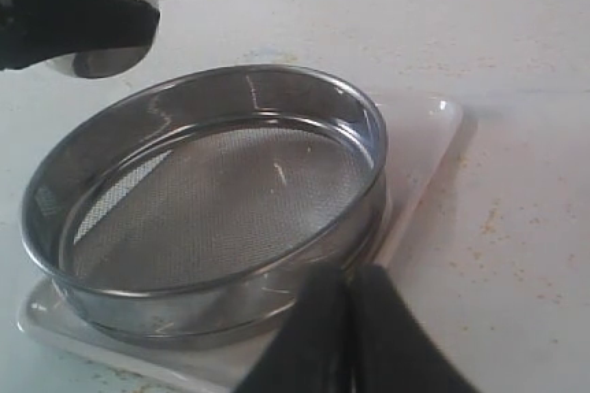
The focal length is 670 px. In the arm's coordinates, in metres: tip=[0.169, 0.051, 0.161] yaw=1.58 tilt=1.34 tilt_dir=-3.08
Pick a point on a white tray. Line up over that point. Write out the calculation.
White tray: pixel (422, 121)
Spot straight below the gripper: below the picture
Error right in the picture: about 0.030 m
Error up in the picture: about 0.314 m
Picture right, in the arm's axes = (cos(yaw), sin(yaw)) = (cos(1.58), sin(1.58)) = (-0.009, 1.000)
Picture up, in the arm's axes = (-sin(yaw), cos(yaw)) = (-1.000, -0.009)
Move = error right * picture right + error up * picture up = 0.030 * (-0.009, 1.000) + 0.314 * (-1.000, -0.009) = (-0.314, 0.027) m
Goal = tip + move = (0.169, 0.051) + (-0.314, 0.027) = (-0.145, 0.078) m
Distance to move = sqrt((-0.314)^2 + 0.027^2) = 0.315 m
Lined up before the move (within 0.02 m)? 0.315 >= 0.02, so no
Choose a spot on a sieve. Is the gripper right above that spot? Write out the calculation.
Sieve: pixel (181, 217)
Spot straight below the gripper: below the picture
Error right in the picture: about -0.129 m
Error up in the picture: about 0.244 m
Picture right, in the arm's axes = (cos(yaw), sin(yaw)) = (cos(1.58), sin(1.58)) = (-0.009, 1.000)
Picture up, in the arm's axes = (-sin(yaw), cos(yaw)) = (-1.000, -0.009)
Move = error right * picture right + error up * picture up = -0.129 * (-0.009, 1.000) + 0.244 * (-1.000, -0.009) = (-0.243, -0.131) m
Goal = tip + move = (0.169, 0.051) + (-0.243, -0.131) = (-0.074, -0.080) m
Distance to move = sqrt((-0.243)^2 + (-0.131)^2) = 0.276 m
Lined up (within 0.02 m)? 0.276 >= 0.02, so no
